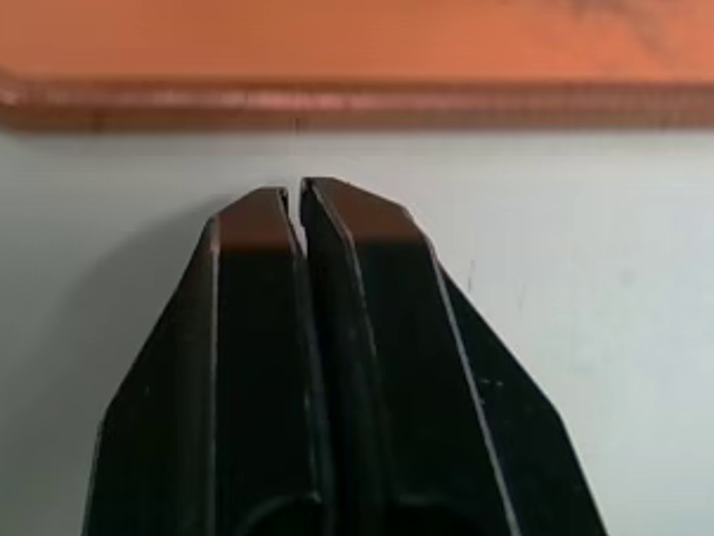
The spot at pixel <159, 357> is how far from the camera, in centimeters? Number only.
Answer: 6.6
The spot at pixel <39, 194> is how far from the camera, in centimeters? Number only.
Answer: 9.9
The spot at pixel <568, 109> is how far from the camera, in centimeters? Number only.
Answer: 12.1
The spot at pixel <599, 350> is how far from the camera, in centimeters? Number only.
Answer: 11.8
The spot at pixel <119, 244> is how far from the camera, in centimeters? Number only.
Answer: 10.0
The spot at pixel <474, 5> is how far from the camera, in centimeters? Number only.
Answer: 11.8
